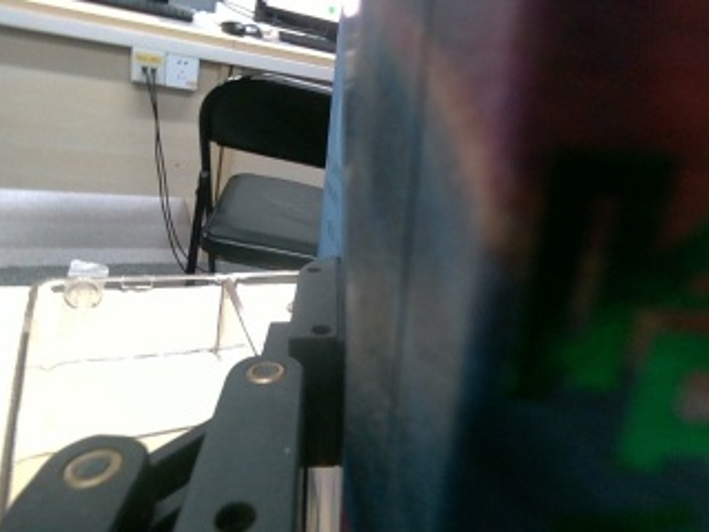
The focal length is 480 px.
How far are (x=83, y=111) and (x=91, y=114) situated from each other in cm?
2.1

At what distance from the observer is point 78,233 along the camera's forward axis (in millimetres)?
1413

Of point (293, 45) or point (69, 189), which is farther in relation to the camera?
point (293, 45)

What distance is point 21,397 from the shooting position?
0.467 feet

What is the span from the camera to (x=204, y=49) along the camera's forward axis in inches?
49.97

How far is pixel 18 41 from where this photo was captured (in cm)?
111.4

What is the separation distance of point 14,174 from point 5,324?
1.164 meters

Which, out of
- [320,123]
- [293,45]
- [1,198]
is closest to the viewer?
[320,123]

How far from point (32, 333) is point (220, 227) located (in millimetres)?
889

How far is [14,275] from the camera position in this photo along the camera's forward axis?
132.5 centimetres

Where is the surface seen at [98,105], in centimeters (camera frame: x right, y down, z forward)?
(-67.9, -42.7, 124.3)

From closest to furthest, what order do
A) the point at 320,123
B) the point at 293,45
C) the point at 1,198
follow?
the point at 320,123
the point at 1,198
the point at 293,45

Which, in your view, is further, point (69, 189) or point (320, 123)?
point (69, 189)

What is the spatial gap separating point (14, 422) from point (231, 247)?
90.6cm

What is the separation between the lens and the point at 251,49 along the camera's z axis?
1.319 metres

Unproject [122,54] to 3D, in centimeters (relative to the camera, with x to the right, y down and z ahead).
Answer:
(-59.7, -54.5, 120.8)

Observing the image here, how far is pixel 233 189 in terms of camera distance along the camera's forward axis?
3.963ft

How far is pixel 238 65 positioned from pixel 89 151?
1.561 feet

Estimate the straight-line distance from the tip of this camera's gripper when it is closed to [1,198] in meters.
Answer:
1.544

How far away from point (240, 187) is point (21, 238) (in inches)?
27.97

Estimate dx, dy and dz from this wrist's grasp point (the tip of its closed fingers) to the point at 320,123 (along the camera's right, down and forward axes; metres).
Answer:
(-0.069, -0.272, 0.776)

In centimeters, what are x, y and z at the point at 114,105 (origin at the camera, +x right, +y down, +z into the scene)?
(-64.4, -43.0, 125.6)

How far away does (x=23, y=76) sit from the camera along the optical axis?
115.3 cm

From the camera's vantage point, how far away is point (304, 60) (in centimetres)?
137.8

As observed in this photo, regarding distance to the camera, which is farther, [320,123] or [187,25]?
[187,25]
